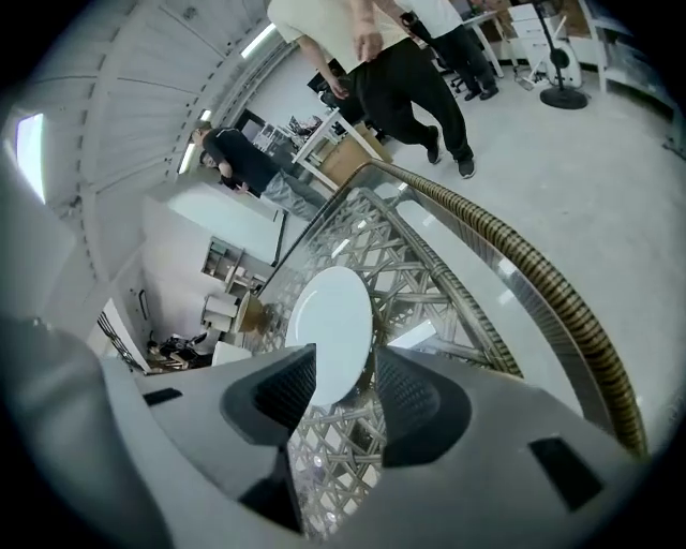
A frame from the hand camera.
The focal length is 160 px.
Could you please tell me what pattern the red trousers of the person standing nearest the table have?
The trousers of the person nearest the table are actually plain black, not red.
whats closer to the camera point (486, 203) or the white plate at pixel (332, 327)
white plate at pixel (332, 327)
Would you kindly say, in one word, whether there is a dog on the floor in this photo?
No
Checking: how far is point (219, 359) from the white plate at pixel (332, 327)? [centimeters]
29.4
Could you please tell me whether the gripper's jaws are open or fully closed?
Slightly open
Is point (219, 359) nearer to the camera than point (452, 336), or the other way round?
point (452, 336)
